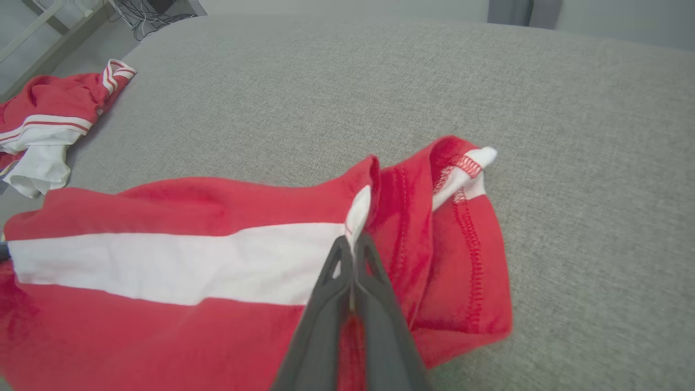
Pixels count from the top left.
farther from camera (the spot at (288, 195) vs the spot at (515, 377)): The spot at (288, 195).
the garment near (190, 271)/the spot at (165, 200) closer to camera: The garment near (190, 271).
the spot at (437, 93) z distance from camera: 18.2 cm.
the spot at (441, 333) depth: 10.8 cm.
the spot at (558, 50) camera range: 18.0 cm.
the spot at (168, 214) depth value: 17.3 cm.
